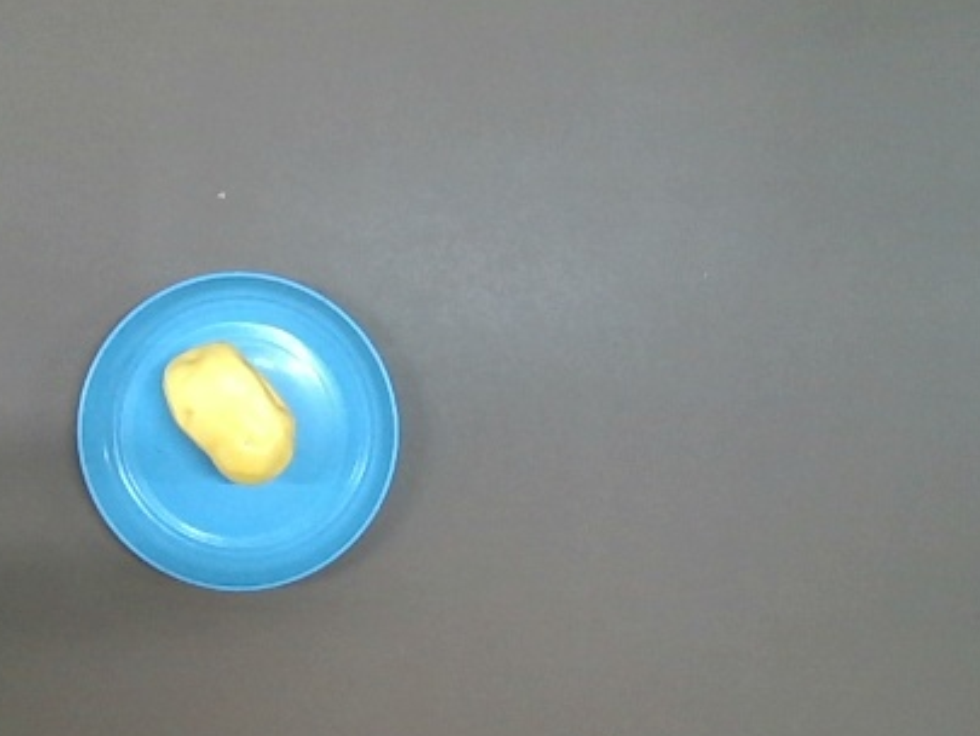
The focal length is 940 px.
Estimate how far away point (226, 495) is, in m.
0.592
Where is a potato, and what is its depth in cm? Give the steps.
Pixel: (228, 420)
Opposite edges: (177, 355), (284, 470)
Size in the image = sqrt((284 - 177)^2 + (470 - 355)^2) = 157 px
True size ≈ 9.3 cm
Distance = focal length * true size / size in the image = 940 * 9.3 / 157 = 55.7 cm
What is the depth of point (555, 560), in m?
0.613
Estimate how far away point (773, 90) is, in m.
0.593
